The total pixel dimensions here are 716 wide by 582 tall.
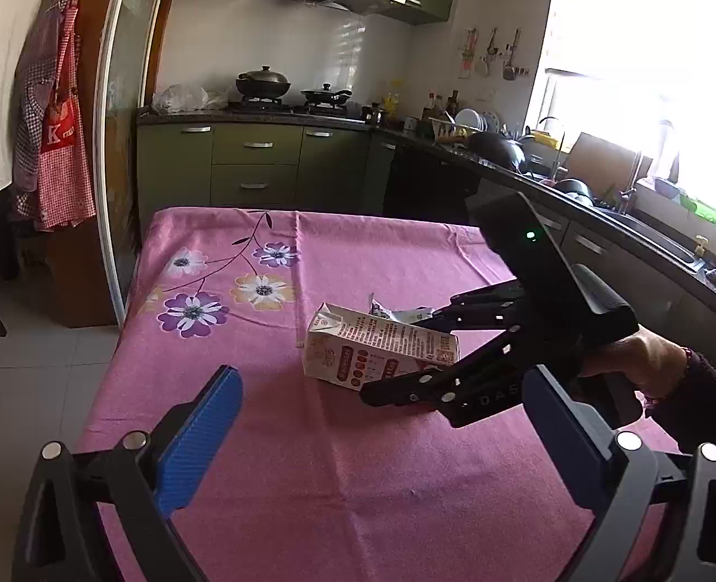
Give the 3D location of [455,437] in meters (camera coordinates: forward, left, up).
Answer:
(0.236, -0.073, -0.112)

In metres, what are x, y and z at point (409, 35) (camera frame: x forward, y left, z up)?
(1.938, -0.339, 1.842)

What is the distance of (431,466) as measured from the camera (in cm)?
21.2

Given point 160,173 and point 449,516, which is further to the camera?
point 160,173

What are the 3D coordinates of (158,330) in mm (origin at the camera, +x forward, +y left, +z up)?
(277, 185, -38)

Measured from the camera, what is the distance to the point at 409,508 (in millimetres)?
182

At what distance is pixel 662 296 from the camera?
0.589 meters

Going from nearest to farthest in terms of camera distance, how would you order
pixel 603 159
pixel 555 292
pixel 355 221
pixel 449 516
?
pixel 555 292 → pixel 449 516 → pixel 355 221 → pixel 603 159

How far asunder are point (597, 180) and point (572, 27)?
880 millimetres

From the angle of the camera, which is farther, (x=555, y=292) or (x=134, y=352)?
(x=134, y=352)

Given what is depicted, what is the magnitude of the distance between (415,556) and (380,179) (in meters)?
1.732

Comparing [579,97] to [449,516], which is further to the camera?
[579,97]

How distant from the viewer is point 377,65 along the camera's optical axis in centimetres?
198.0

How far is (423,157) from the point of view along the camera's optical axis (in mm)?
1388

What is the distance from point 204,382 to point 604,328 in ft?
0.897

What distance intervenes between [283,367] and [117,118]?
1354 mm

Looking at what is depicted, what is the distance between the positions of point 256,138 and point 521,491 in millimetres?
1730

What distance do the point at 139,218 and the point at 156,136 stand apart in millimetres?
429

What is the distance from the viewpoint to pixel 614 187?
0.998m

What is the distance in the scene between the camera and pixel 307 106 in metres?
1.776

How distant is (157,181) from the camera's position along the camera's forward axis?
1.415 m

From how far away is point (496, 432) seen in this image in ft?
0.796

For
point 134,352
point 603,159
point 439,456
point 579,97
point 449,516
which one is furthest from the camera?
point 579,97
